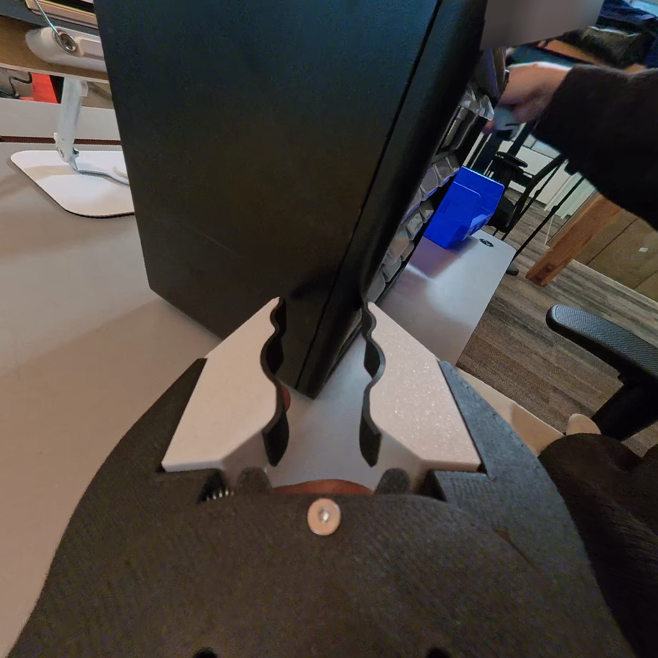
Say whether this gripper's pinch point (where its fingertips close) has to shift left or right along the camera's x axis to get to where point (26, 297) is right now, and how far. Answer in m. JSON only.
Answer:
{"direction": "left", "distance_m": 0.224}

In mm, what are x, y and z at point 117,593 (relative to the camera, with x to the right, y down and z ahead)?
(-32, 40, 41)

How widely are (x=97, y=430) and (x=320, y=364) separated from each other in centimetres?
13.5

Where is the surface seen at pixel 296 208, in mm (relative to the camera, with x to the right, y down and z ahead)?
(-15, -54, 125)

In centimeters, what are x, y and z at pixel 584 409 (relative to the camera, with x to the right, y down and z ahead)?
(137.2, 43.2, 148.5)

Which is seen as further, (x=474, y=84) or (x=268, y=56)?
(x=474, y=84)

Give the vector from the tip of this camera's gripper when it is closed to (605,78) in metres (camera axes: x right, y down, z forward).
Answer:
(0.329, -0.283, 0.175)

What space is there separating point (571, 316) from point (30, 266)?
60.3 centimetres

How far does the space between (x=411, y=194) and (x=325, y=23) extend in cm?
6.0

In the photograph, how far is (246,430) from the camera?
69mm

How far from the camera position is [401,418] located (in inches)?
2.88

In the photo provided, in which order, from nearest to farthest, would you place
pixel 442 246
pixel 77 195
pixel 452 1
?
pixel 452 1 < pixel 77 195 < pixel 442 246

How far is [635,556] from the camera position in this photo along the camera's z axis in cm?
17.4

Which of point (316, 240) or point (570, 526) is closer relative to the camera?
point (570, 526)

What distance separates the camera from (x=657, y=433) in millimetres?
1484

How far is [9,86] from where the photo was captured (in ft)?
6.69

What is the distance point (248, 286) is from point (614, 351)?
0.45m

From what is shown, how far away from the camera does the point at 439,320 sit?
1.126 feet

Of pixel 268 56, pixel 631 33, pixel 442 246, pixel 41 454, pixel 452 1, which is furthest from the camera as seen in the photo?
pixel 631 33

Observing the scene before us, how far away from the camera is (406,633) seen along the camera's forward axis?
38 mm

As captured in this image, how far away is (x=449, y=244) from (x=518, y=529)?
0.53 meters

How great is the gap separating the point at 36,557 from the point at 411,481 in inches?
6.67

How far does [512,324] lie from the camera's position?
1917 millimetres

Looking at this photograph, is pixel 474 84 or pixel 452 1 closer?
pixel 452 1

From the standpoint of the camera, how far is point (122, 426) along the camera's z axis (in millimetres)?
165

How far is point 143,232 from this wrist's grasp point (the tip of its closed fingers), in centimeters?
14.1

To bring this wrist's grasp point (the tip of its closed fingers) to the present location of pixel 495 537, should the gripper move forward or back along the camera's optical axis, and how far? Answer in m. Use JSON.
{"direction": "back", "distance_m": 0.105}
